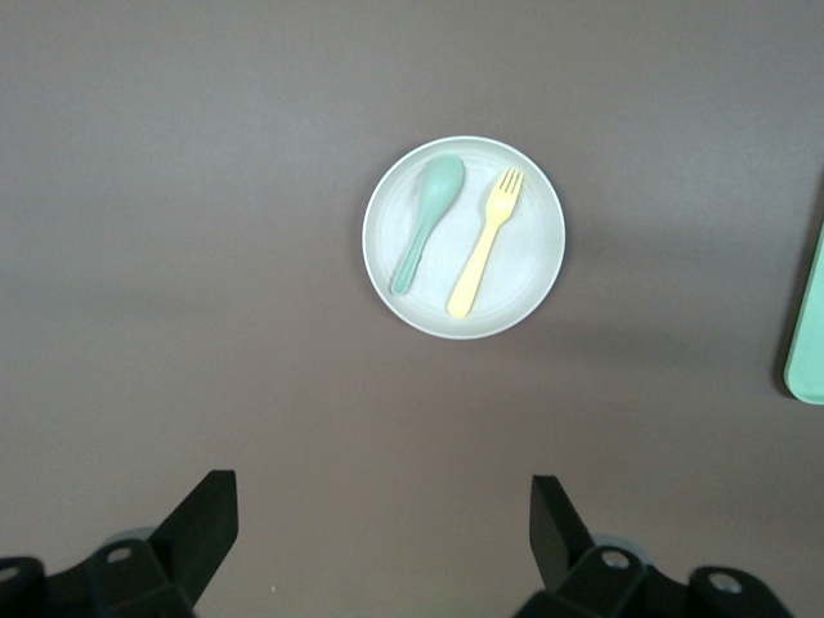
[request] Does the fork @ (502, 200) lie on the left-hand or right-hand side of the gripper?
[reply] right
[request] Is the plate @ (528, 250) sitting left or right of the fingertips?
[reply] right
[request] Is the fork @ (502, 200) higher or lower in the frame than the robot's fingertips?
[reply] higher
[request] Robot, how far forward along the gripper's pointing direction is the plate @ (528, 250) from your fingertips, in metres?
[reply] 0.358
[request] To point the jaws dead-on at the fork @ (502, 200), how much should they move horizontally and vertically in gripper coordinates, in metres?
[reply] right: 0.095, up: 0.145
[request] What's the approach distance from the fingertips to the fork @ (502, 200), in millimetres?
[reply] 339
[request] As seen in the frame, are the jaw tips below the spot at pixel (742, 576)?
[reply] no
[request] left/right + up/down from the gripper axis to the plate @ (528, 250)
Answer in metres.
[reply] right: 0.125, up: 0.097
